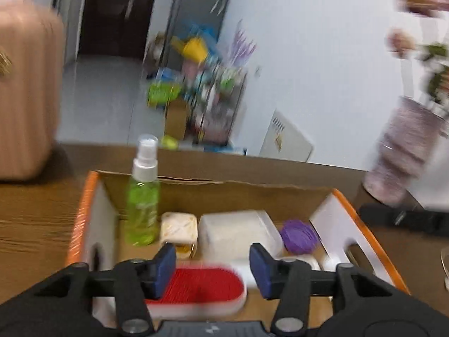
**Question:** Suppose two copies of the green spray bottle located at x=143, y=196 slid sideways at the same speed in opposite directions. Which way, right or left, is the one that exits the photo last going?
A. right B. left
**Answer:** A

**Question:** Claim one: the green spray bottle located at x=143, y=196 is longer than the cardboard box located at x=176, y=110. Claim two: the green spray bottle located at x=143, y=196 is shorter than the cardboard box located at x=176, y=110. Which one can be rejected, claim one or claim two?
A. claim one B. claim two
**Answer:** A

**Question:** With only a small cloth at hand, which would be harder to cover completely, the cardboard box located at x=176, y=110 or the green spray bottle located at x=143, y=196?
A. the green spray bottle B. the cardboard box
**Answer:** B

